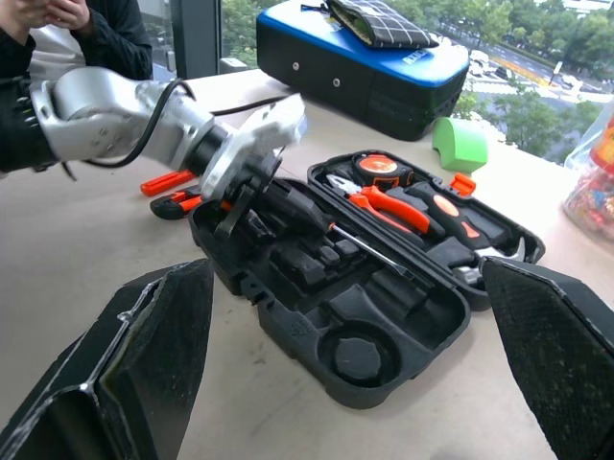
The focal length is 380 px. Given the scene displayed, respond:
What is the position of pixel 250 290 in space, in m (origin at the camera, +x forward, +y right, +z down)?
(0.297, -0.040, 0.046)

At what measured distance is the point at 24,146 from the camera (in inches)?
10.36

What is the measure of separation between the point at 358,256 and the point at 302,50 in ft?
1.330

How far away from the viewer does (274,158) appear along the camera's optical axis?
32.7cm

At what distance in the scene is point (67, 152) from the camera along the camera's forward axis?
27.9 centimetres

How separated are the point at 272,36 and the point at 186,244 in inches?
17.01

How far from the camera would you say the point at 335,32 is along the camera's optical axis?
0.599m

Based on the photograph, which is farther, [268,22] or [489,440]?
[268,22]

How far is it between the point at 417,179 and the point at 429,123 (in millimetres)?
168

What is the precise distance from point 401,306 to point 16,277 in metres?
0.320

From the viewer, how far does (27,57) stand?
755mm

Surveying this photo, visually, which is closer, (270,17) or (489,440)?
(489,440)

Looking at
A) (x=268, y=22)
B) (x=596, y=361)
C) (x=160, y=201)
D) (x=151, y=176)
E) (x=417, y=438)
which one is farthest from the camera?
(x=268, y=22)

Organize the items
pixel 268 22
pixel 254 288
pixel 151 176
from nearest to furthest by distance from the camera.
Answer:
pixel 254 288 < pixel 151 176 < pixel 268 22

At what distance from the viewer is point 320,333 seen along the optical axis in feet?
0.914

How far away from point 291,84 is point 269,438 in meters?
0.571

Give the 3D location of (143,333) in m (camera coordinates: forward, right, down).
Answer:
(0.064, -0.027, 0.017)

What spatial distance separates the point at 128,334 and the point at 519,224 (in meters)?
0.441

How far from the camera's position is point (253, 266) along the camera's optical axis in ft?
1.064

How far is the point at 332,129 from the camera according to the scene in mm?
590

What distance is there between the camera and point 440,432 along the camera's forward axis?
0.244 m

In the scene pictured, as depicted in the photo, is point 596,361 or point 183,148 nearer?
point 596,361

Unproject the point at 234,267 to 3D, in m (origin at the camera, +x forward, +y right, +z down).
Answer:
(0.312, -0.055, 0.029)
